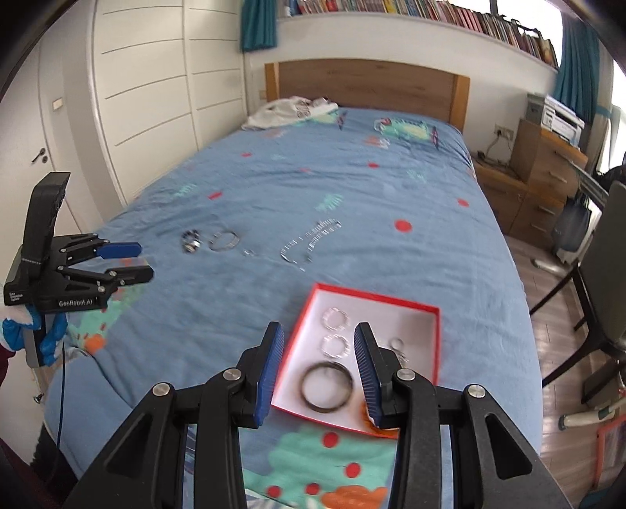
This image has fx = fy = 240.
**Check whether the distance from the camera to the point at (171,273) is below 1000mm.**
Yes.

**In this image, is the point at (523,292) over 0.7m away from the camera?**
No.

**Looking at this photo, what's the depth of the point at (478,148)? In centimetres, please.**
About 137.7cm.

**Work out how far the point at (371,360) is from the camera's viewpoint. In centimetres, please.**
About 8.9cm.

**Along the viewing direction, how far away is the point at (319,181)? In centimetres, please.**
About 72.3cm.

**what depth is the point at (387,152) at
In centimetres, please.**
About 96.8cm.

